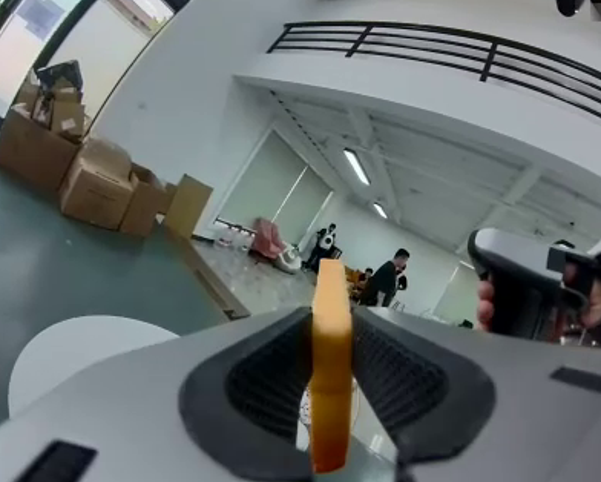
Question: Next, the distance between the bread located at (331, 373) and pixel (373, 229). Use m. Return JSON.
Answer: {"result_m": 7.10}

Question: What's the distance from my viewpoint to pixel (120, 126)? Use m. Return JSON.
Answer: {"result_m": 2.28}

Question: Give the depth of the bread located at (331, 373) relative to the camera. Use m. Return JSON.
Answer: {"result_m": 0.13}

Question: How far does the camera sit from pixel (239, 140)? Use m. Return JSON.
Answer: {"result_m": 3.63}

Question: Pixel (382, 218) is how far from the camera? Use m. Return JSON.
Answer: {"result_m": 6.80}

